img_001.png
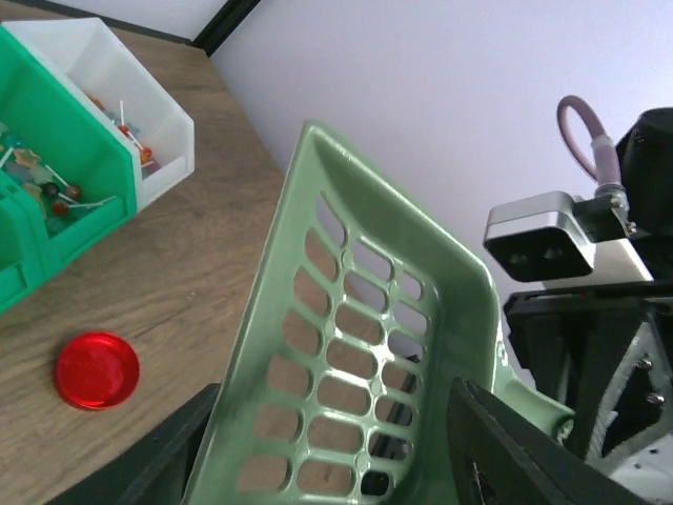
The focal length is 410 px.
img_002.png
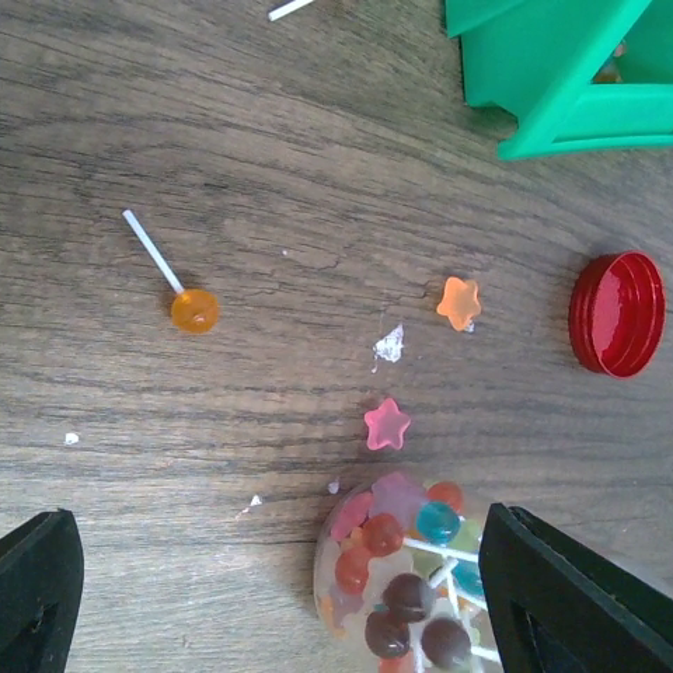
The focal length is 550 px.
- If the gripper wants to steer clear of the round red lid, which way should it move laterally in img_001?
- right
